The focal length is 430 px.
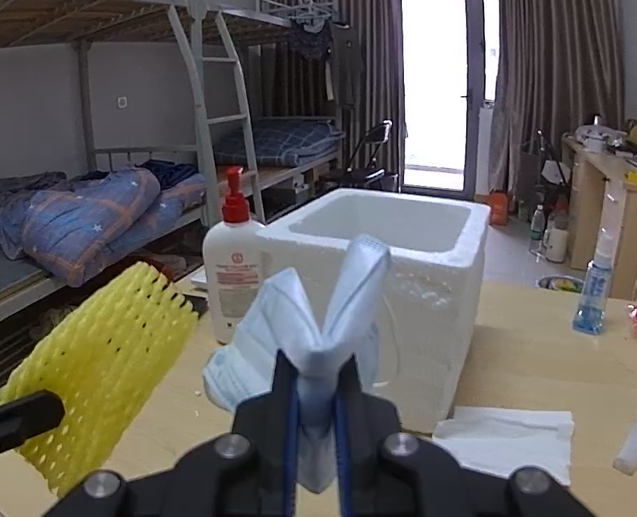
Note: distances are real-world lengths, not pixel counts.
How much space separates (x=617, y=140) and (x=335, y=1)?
265.7 cm

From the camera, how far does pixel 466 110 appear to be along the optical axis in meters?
3.513

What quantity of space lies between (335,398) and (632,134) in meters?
2.999

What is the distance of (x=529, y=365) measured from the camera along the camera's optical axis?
417mm

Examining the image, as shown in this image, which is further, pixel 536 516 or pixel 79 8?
pixel 79 8

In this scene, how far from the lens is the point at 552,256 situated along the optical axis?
2445mm

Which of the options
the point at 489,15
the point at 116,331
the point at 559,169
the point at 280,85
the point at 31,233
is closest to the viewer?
the point at 116,331

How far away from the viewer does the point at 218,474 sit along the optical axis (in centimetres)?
6.9

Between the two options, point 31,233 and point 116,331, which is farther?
point 31,233

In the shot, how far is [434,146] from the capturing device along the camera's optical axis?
3761 mm

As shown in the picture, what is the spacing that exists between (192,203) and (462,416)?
1862 mm

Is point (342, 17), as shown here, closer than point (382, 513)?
No

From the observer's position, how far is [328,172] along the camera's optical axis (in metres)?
3.499

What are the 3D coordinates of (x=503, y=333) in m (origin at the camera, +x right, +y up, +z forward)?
(0.224, -0.091, 0.480)

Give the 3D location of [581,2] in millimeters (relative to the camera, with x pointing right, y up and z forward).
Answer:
(2182, 2105, 2559)

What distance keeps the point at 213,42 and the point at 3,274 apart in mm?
2644

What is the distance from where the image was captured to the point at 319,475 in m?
0.108

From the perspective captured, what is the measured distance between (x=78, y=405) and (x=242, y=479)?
0.421ft

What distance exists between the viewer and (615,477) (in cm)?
25.7

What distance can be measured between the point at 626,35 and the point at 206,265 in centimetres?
372.2

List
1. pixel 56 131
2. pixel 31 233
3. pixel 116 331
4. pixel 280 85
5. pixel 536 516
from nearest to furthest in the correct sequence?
pixel 536 516
pixel 116 331
pixel 31 233
pixel 56 131
pixel 280 85

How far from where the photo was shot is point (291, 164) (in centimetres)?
309.4

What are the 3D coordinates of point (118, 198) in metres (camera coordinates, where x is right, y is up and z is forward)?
(-0.750, 0.225, 1.470)
